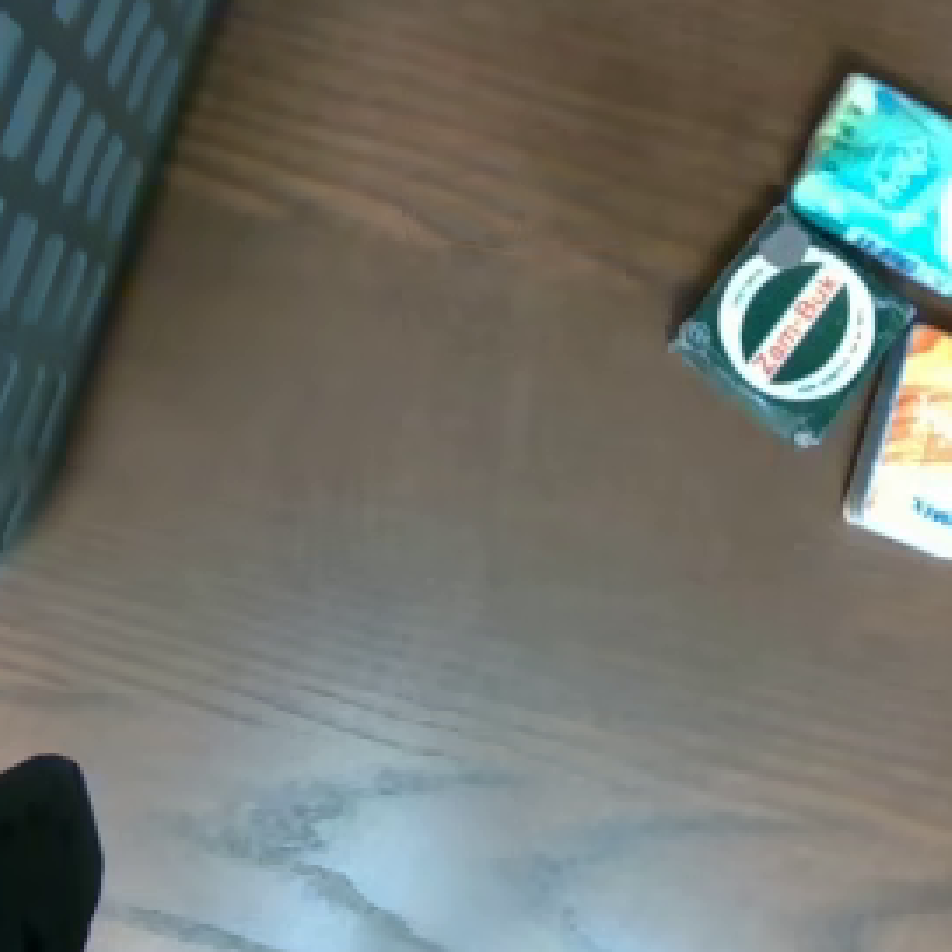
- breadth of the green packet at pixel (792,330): 2.4 inches
